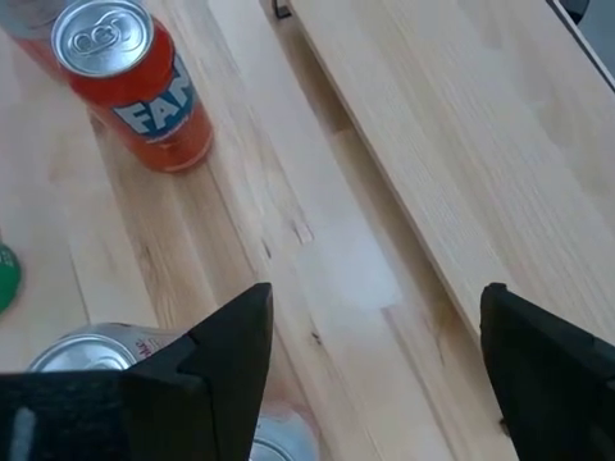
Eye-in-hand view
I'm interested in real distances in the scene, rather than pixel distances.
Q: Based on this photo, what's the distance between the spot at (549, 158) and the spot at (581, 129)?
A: My estimate is 3.8 cm.
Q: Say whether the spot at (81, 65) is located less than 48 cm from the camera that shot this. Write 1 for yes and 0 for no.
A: 1
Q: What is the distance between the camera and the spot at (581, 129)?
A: 30.0 cm, roughly.
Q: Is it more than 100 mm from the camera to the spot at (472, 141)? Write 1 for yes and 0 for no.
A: 1
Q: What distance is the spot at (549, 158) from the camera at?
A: Roughly 29.4 cm.
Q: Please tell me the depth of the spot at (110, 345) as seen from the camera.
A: I'd estimate 19.4 cm.
